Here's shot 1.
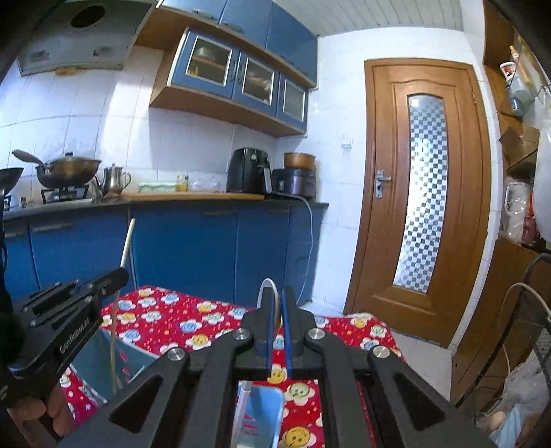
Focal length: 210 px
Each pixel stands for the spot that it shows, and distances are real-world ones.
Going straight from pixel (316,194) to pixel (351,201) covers 0.276 metres.
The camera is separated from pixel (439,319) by 0.990 metres.
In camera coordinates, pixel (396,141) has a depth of 1.081 metres.
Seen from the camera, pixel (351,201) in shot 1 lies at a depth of 1.356 metres.
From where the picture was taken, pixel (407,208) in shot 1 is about 1.115 metres away.
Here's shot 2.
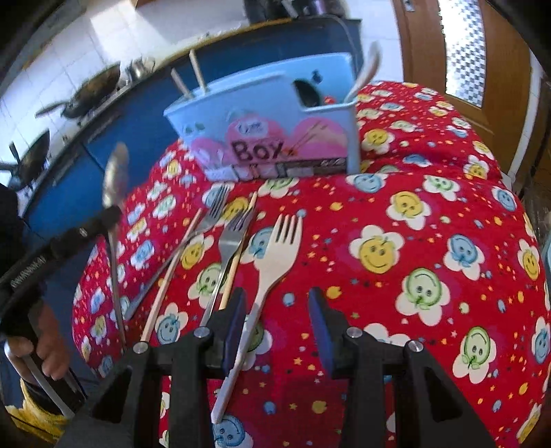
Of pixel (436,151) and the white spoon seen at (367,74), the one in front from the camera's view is the white spoon seen at (367,74).
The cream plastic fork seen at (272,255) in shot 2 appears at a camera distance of 0.161 metres.
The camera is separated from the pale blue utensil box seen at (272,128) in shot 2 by 0.165 metres.
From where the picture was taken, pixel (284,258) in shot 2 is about 0.157 metres away.
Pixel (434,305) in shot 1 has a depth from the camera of 1.022 metres.
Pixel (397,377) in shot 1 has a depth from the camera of 0.052 metres.
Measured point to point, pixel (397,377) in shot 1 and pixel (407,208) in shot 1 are 1.332 metres apart.
